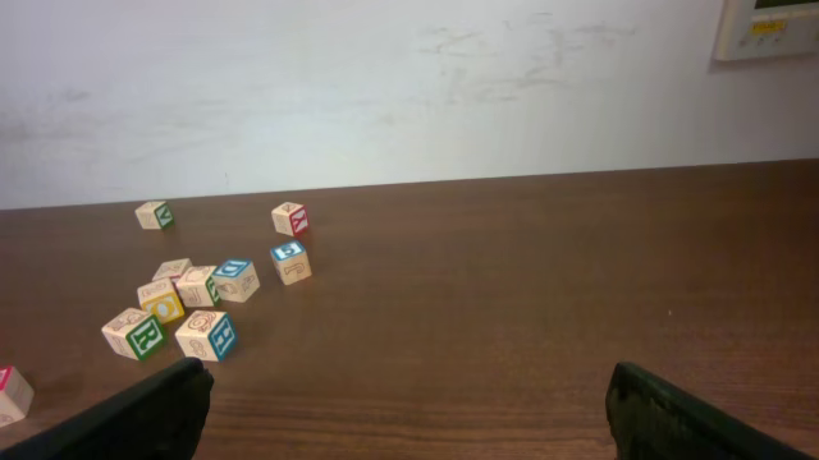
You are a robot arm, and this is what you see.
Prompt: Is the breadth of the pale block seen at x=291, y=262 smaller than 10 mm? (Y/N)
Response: N

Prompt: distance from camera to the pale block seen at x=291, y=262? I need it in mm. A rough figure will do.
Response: 425 mm

